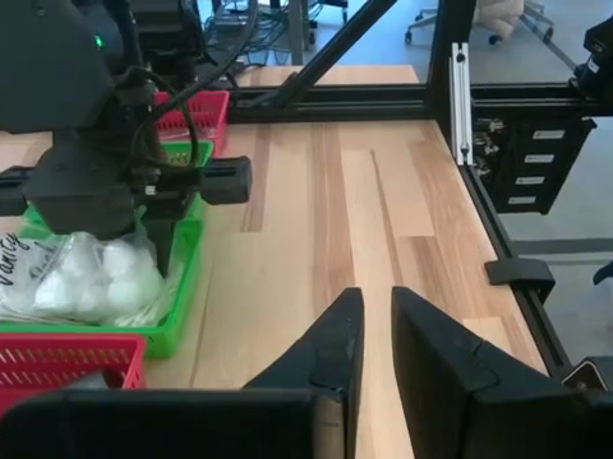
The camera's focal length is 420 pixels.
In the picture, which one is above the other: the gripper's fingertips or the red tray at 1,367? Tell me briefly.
The gripper's fingertips appear above the red tray at 1,367 in the picture.

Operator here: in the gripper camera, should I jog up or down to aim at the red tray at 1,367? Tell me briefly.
Go down.

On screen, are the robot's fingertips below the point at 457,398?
No.

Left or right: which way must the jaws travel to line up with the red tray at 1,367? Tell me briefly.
Left.

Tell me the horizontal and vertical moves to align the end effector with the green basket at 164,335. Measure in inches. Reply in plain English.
Needs 5.5 inches to the left and 4.5 inches down to point at the green basket at 164,335.

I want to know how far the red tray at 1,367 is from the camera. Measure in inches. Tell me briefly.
Close to 11.3 inches.

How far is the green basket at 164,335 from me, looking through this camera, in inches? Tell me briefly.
About 11.5 inches from the camera.

